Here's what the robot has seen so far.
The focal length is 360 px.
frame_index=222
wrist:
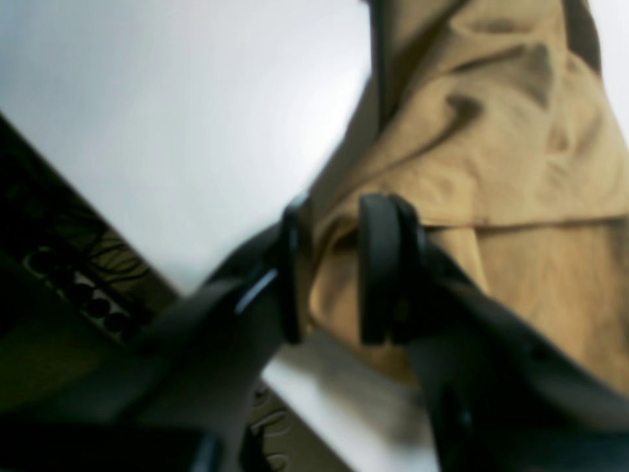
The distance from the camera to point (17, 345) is 72.5 centimeters.
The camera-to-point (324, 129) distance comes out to 17.9 centimeters.
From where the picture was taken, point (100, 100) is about 14.4 centimeters away.
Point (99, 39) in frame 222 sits 14.4 centimeters from the camera.
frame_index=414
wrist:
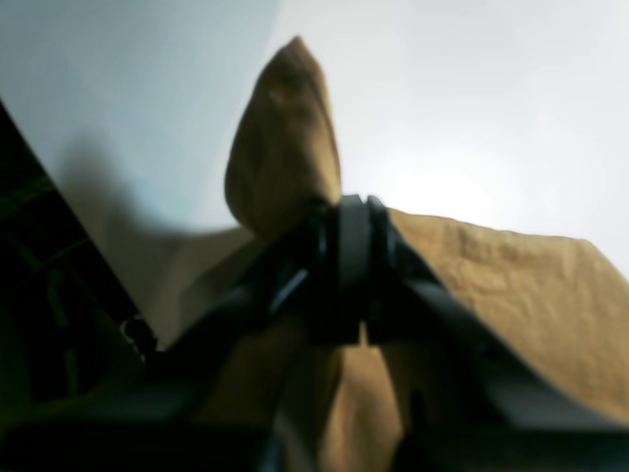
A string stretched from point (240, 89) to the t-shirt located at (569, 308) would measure 25.4 centimeters.
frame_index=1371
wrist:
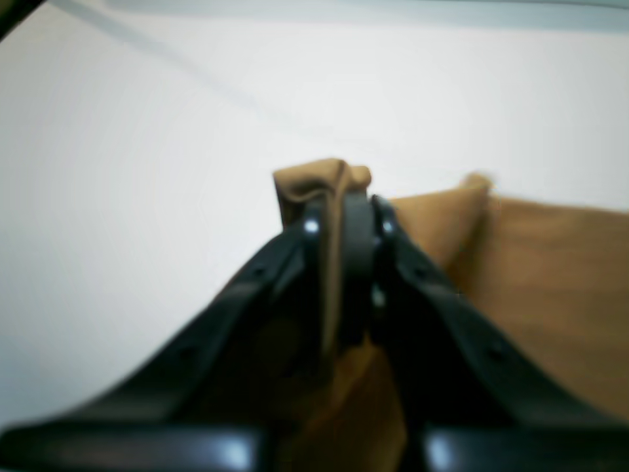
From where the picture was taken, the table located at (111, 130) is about 29.0 centimeters away.
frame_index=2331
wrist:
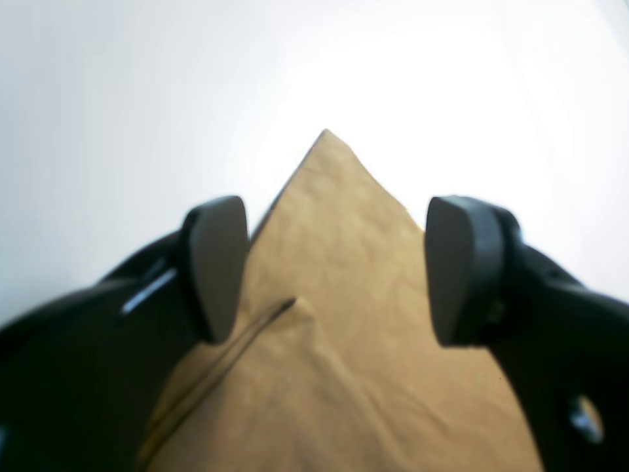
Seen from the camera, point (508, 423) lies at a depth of 26.0 centimeters.
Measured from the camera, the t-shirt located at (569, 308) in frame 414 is 22.8 centimeters away.
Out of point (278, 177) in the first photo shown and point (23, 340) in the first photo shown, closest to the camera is point (278, 177) in the first photo shown.
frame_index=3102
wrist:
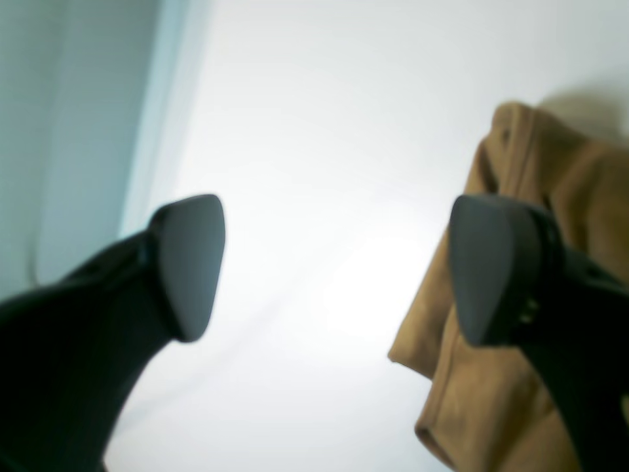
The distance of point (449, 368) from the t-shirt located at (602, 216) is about 11.8 centimeters.
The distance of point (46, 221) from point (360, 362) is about 48.5 centimeters.
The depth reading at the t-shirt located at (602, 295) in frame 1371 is 18.3 centimeters.
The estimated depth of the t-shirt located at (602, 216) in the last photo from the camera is 15.9 centimeters.
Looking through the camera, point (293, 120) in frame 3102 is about 32.3 centimeters away.
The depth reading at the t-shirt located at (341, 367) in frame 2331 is 22.0 centimeters.
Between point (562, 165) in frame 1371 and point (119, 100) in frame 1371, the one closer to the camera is point (562, 165) in frame 1371.
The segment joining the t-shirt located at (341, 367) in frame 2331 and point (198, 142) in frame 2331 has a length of 16.0 centimeters.
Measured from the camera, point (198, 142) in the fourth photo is 21.5 centimeters away.
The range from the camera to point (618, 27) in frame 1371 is 34.3 centimeters.
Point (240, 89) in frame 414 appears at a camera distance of 21.0 centimeters.
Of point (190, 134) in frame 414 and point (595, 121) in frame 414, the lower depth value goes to point (190, 134) in frame 414.
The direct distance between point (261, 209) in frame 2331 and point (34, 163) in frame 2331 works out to 11.4 centimeters.
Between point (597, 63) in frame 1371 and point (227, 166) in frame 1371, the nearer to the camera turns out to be point (227, 166) in frame 1371.
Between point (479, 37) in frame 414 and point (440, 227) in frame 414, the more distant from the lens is point (479, 37) in frame 414.
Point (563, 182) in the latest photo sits 17.2 centimeters from the camera.
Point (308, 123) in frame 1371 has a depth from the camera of 27.7 centimeters.
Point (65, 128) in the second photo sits 18.6 centimeters from the camera.
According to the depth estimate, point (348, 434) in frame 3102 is 27.2 centimeters from the camera.
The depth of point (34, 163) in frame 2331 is 18.7 centimeters.
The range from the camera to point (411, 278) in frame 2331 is 24.8 centimeters.
